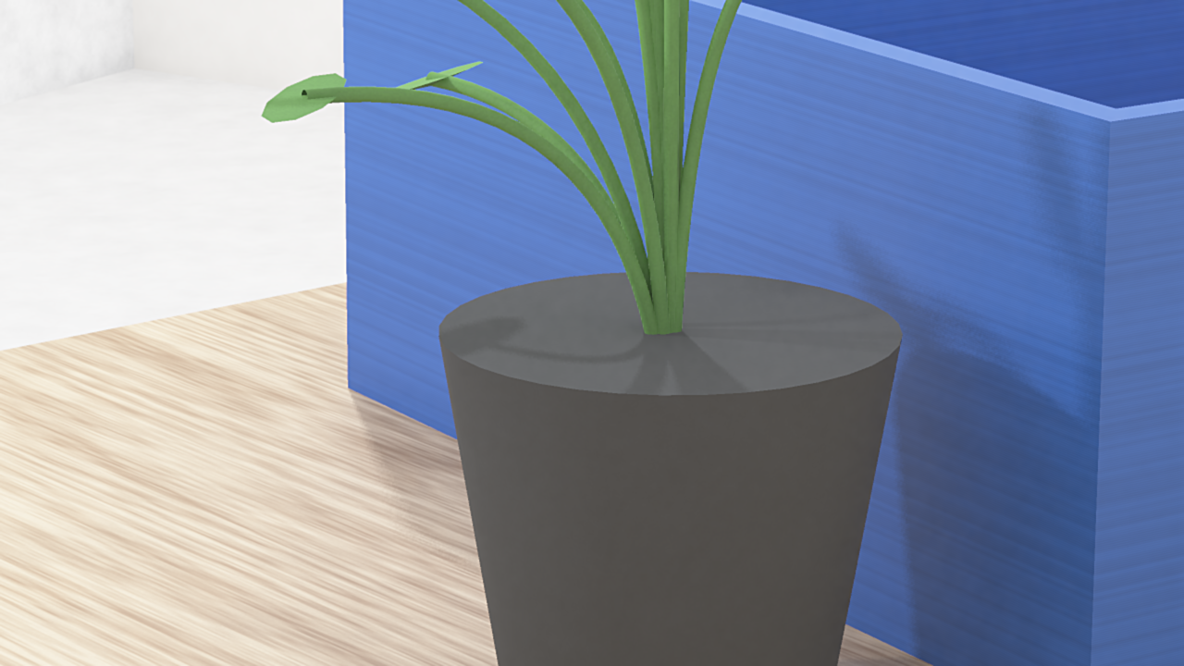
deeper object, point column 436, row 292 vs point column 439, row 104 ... point column 436, row 292
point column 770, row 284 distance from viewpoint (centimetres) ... 117
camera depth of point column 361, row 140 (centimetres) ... 143
